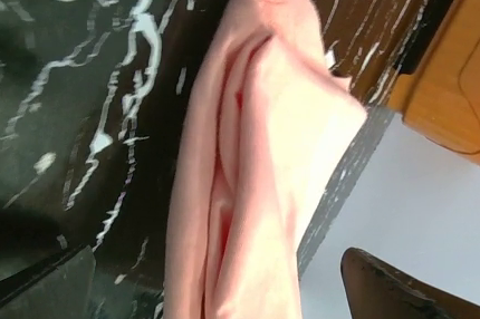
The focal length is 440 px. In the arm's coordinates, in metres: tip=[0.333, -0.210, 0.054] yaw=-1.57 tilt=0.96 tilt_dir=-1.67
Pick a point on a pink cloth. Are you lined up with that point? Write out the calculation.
Pink cloth: at (241, 167)
Where the gripper would land if lowered straight down: (120, 196)
Error right in the picture ≈ 0.030 m
Error up in the picture ≈ 0.012 m
Picture right, in the arm's axes = (cos(yaw), sin(yaw)) = (cos(-1.57), sin(-1.57)) = (0.001, -1.000)
Picture up, in the arm's axes = (-sin(yaw), cos(yaw)) = (1.000, 0.001)
Move = error right × picture right + error up × picture up = 0.030 × (0.001, -1.000) + 0.012 × (1.000, 0.001) = (0.012, -0.030) m
Target = tip + move = (0.333, -0.210) + (0.012, -0.030) = (0.345, -0.240) m
Length of the move = √(0.012² + (-0.030)²) = 0.032 m
Lined up (within 0.02 m)? 0.032 ≥ 0.02, so no
